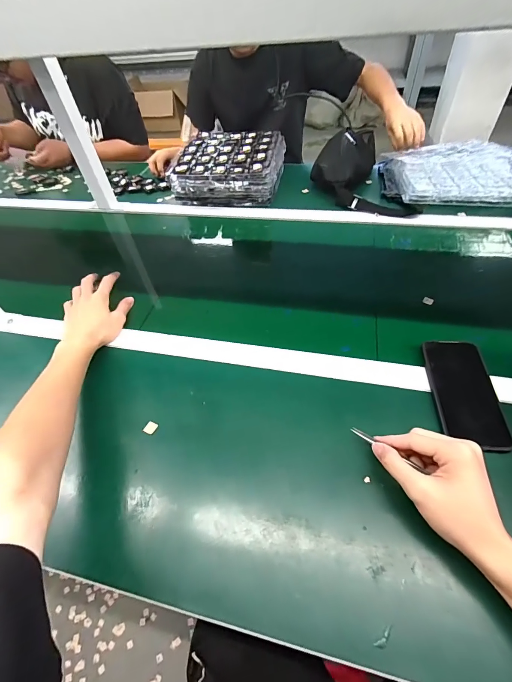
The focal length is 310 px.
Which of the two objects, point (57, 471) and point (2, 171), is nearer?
point (57, 471)

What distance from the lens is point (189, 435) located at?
0.457 m

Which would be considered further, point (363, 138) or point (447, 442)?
point (363, 138)

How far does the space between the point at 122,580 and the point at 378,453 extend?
315mm

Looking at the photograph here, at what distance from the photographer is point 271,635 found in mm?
306

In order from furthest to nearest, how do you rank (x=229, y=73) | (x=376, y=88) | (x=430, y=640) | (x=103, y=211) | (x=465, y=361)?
(x=229, y=73) → (x=376, y=88) → (x=103, y=211) → (x=465, y=361) → (x=430, y=640)

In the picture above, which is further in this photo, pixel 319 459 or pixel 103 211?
pixel 103 211

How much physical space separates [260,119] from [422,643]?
4.650ft

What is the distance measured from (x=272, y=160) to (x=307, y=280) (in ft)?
2.607

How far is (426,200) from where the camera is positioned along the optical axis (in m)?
0.712

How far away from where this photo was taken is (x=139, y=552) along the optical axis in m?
0.358

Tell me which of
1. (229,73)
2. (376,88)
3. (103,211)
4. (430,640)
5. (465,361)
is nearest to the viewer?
(430,640)

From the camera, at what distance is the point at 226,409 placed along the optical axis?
1.587 ft

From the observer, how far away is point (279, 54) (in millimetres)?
1005

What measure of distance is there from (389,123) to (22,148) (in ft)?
4.243

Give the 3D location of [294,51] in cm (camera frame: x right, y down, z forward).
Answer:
(12.5, -94.0, 100.7)

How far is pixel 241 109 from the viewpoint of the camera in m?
1.151

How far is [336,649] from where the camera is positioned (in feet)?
0.962

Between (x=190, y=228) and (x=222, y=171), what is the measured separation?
0.193 metres

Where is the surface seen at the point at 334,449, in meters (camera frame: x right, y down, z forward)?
(0.118, 0.164, 0.467)

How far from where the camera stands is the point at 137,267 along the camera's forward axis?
3.358ft

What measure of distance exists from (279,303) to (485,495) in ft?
4.417

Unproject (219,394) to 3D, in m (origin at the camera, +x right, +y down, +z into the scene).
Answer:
(-0.057, 0.084, 0.484)
